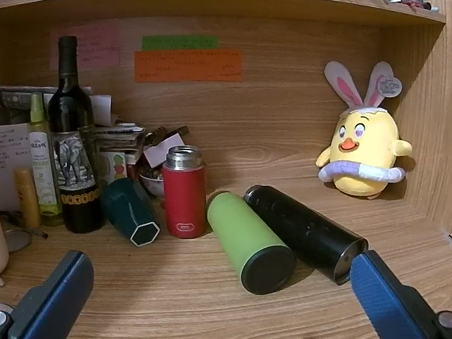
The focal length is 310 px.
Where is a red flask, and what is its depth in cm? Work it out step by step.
Pixel: (183, 192)
Opposite edges: (181, 145), (188, 238)
Size in pixels = sqrt((188 - 181)^2 + (238 - 145)^2) = 93 px
Real size: about 13.6 cm
Distance from the camera = focal length * real size / size in pixels = 310 * 13.6 / 93 = 45.3 cm
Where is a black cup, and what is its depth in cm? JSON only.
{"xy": [306, 233], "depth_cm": 37.1}
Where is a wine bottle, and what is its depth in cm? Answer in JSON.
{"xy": [73, 141], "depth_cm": 40.0}
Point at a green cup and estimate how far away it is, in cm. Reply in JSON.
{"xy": [251, 241], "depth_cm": 33.8}
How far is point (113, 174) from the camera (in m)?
0.506
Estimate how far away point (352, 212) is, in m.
0.531
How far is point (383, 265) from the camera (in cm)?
9.2
